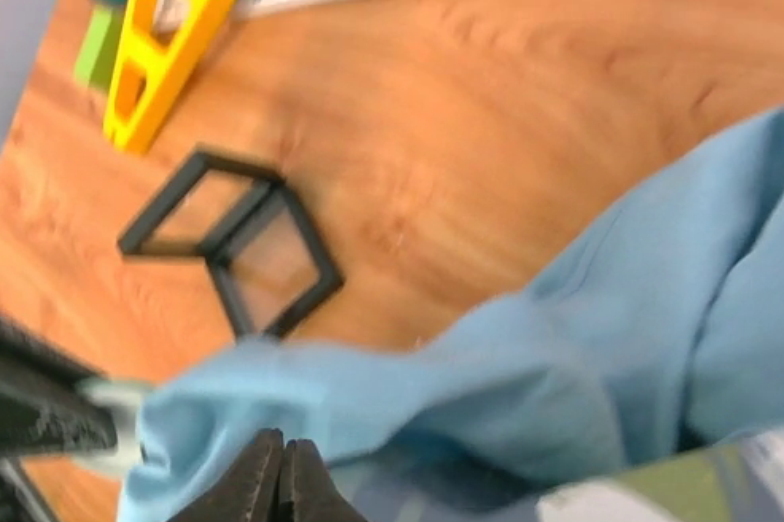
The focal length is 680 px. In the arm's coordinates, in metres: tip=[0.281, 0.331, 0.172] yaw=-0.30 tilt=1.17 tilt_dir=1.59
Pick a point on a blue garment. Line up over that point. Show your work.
Blue garment: pixel (765, 296)
Spot straight below the gripper: (360, 452)
Gap right in the picture ≈ 0.085 m
Gap up in the picture ≈ 0.041 m
Picture right, in the arm's axes = (cos(yaw), sin(yaw)) = (cos(-0.30), sin(-0.30)) = (0.955, -0.296)
Picture up, in the arm's axes = (-sin(yaw), cos(yaw)) = (0.296, 0.955)
Move = gap right × picture right + gap up × picture up = 0.085 × (0.955, -0.296) + 0.041 × (0.296, 0.955) = (0.093, 0.014) m
Goal = tip + move = (0.281, 0.331) + (0.093, 0.014) = (0.374, 0.345) m
Length of the move = √(0.093² + 0.014²) = 0.094 m
Lined up before the move (within 0.02 m)? 0.094 ≥ 0.02, so no
